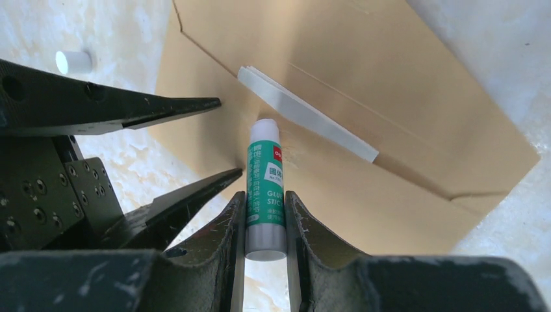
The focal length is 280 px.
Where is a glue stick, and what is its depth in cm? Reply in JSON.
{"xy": [264, 129], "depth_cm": 15.9}
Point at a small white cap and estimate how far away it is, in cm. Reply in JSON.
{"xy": [73, 62], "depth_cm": 24.6}
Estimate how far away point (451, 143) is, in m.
0.13
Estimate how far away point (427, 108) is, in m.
0.13
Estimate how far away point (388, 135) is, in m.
0.14
